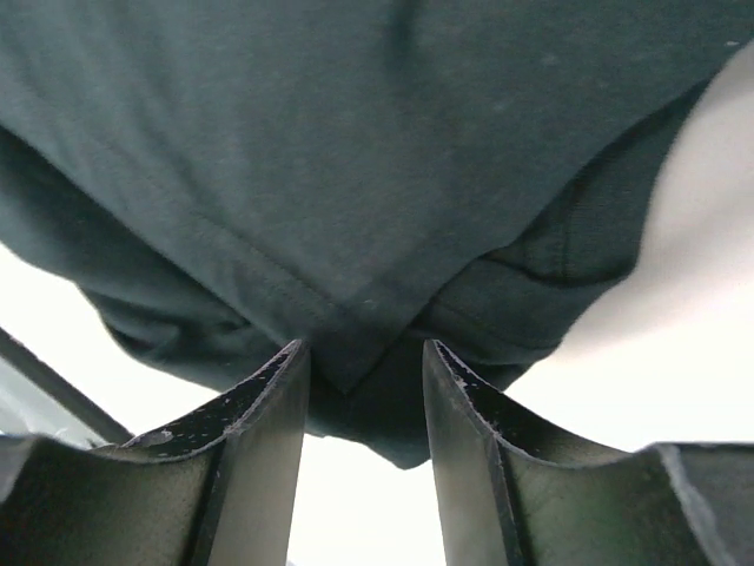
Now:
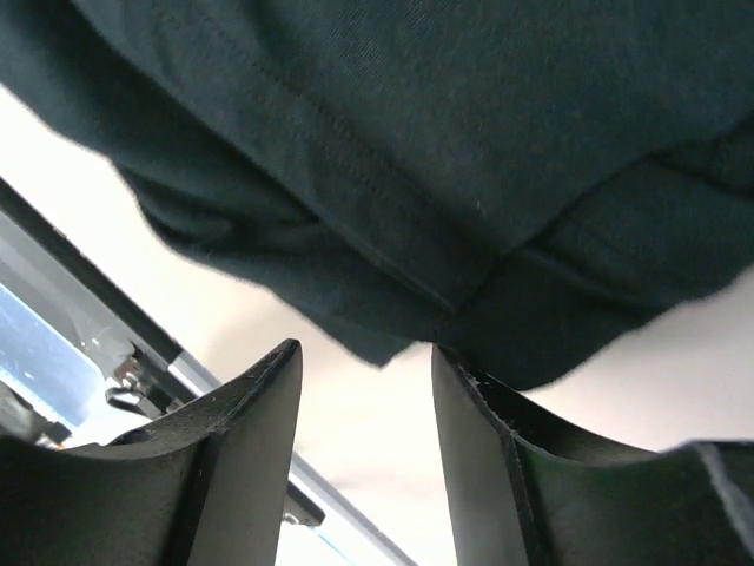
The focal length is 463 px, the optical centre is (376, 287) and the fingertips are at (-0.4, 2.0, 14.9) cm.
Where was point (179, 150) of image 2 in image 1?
[132, 270]
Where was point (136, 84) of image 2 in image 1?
[97, 221]
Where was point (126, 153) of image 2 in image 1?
[89, 276]
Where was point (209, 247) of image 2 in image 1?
[164, 352]
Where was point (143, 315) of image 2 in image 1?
[100, 413]
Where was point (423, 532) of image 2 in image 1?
out of view
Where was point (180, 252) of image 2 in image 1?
[142, 359]
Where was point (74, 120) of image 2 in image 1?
[44, 253]
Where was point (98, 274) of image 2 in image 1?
[55, 376]
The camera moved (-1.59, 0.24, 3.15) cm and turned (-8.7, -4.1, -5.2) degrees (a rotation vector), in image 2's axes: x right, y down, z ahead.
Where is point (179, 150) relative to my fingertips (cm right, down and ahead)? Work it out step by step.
Same point in image 1: (132, 270)
Lens distortion: small
With the camera's turn undone = (132, 270) rotated by (8.7, 4.1, 5.2) degrees = (174, 180)
Shift in y = 180 - 150 = 30 px
Pixels from centre = 180 - 287 = -107 px
Depth = (focal length × move down - pixels from centre × move ahead) / shift = (463 × 0.24 - (-107) × 3.15) / 30 = (111.12 - (-337.05)) / 30 = 448.17 / 30 = 14.9 cm
Right of the camera = (x - centre x) × depth / focal length = (179 - 376) × 14.9 / 463 = -6.3 cm
Down from the camera = (y - centre y) × depth / focal length = (150 - 287) × 14.9 / 463 = -4.4 cm
Offset = (right, down, depth) - fingertips = (-6.3, -4.4, 14.9) - (-0.4, 2.0, 14.9) = (-5.9, -6.4, 0.0) cm
Between the fingers? no
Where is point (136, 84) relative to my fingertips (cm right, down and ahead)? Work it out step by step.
Same point in image 1: (97, 221)
Lens distortion: small
With the camera's turn undone = (97, 221) rotated by (8.7, 4.1, 5.2) degrees = (141, 127)
Shift in y = 127 - 84 = 43 px
Pixels from centre = 127 - 287 = -160 px
Depth = (focal length × move down - pixels from centre × move ahead) / shift = (463 × 0.24 - (-160) × 3.15) / 43 = (111.12 - (-504)) / 43 = 615.12 / 43 = 14.3 cm
Right of the camera = (x - centre x) × depth / focal length = (136 - 376) × 14.3 / 463 = -7.4 cm
Down from the camera = (y - centre y) × depth / focal length = (84 - 287) × 14.3 / 463 = -6.3 cm
Offset = (right, down, depth) - fingertips = (-7.4, -6.3, 14.3) - (-0.4, 2.0, 14.9) = (-7.0, -8.3, -0.6) cm
Between the fingers? no
